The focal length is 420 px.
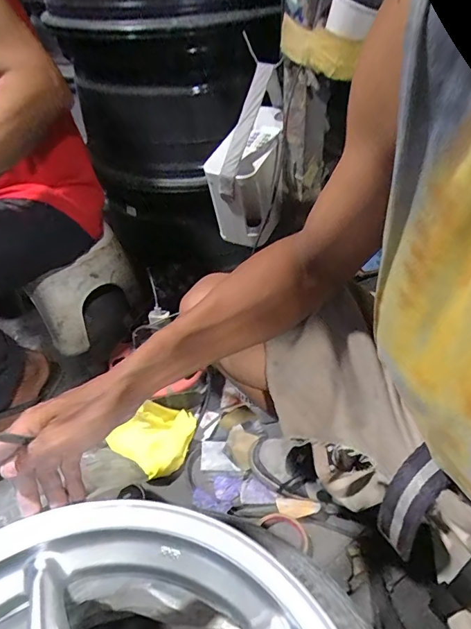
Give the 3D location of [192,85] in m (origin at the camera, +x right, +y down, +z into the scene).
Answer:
(-0.081, -0.438, 0.820)

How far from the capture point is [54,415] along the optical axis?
362mm

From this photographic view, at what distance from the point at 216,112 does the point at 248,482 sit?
29.56 inches

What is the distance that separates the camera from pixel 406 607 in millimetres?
571

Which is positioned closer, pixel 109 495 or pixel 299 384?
pixel 299 384

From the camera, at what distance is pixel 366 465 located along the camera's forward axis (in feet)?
1.57

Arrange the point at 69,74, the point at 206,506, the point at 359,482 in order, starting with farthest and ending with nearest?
1. the point at 69,74
2. the point at 206,506
3. the point at 359,482

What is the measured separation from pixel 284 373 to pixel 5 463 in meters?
0.29

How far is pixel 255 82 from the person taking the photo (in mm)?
672

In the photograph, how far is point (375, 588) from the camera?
591mm

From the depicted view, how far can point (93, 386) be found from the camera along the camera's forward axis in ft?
1.24

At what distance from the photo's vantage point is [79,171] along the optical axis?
0.80m

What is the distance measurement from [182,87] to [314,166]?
295mm

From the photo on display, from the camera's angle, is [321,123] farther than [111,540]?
Yes

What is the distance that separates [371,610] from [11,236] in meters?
0.76

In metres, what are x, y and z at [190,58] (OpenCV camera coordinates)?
(-0.082, -0.464, 0.778)

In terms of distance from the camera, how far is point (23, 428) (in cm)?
37.0

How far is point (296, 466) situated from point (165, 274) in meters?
0.52

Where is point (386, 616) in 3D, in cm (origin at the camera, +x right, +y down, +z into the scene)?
(20.8, 41.7, 56.5)

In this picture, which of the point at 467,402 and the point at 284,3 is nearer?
the point at 467,402

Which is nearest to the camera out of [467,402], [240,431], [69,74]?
[467,402]

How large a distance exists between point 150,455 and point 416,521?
1.685 feet

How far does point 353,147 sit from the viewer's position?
0.31 metres
